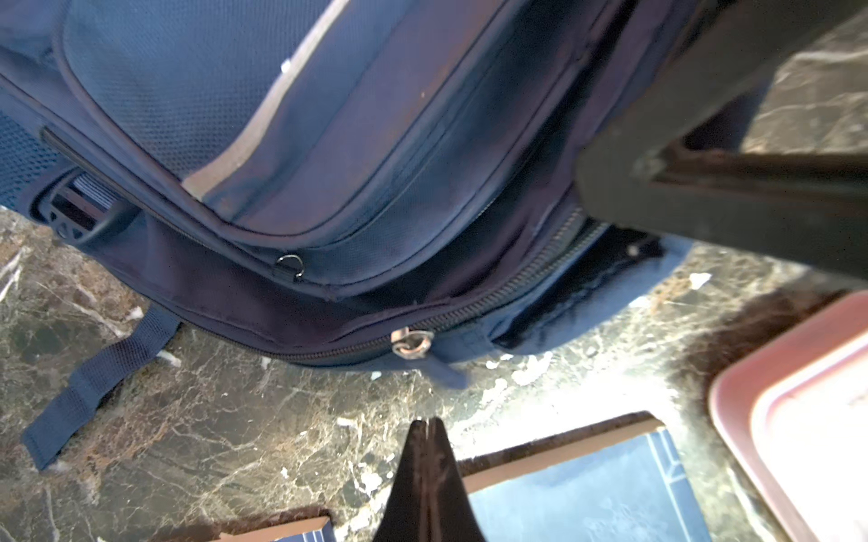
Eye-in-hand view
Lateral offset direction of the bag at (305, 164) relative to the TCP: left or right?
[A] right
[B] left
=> B
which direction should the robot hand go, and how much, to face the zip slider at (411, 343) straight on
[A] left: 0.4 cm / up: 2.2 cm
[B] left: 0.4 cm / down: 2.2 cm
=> A
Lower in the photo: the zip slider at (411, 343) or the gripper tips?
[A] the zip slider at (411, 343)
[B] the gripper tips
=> B
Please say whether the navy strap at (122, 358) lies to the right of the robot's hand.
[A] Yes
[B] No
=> B
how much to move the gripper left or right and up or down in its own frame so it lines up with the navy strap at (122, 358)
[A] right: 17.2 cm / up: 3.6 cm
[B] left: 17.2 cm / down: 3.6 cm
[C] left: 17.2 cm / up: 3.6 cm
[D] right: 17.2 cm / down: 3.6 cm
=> B
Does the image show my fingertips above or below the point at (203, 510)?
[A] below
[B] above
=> B
